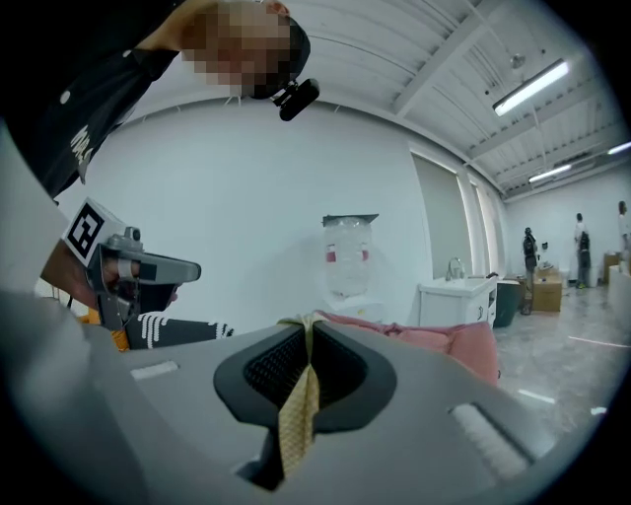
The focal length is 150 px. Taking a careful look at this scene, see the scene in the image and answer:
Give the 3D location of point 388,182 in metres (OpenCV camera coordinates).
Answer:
(0.701, -0.660, 1.275)

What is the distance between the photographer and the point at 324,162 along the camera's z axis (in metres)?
1.154

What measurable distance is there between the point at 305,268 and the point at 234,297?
1.719 ft

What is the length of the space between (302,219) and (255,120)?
3.608ft

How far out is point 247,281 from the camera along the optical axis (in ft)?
3.074

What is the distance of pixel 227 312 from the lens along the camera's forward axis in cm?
88.8

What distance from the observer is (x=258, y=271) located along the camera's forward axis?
0.957 m

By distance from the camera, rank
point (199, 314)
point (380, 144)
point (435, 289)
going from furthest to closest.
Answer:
point (380, 144) > point (435, 289) > point (199, 314)

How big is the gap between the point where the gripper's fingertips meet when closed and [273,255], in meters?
0.924

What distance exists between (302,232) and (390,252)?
754 millimetres

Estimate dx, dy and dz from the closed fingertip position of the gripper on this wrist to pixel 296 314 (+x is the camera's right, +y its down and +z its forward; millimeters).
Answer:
(-127, 375, 865)

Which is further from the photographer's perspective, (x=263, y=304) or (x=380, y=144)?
(x=380, y=144)

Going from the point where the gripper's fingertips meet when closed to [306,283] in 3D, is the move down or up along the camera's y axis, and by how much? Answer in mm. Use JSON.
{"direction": "down", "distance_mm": 166}

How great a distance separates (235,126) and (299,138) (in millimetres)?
618

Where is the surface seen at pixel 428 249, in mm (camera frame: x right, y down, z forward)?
(1124, -26, 1285)

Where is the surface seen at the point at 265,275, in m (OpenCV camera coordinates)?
(-0.336, 0.161, 0.963)

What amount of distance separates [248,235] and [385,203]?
45.73 inches

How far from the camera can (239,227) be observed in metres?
0.961

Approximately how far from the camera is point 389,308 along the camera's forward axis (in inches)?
43.83

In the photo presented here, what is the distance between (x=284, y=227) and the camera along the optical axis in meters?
1.024

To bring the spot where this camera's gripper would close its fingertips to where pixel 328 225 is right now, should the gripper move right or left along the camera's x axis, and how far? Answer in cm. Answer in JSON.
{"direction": "right", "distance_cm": 8.2}

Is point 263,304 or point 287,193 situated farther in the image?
point 287,193

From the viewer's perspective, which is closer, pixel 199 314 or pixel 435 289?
pixel 199 314

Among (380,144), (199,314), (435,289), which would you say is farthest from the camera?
(380,144)

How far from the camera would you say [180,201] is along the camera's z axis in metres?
0.883

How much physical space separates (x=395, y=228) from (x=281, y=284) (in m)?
1.059

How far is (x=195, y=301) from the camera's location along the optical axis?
852mm
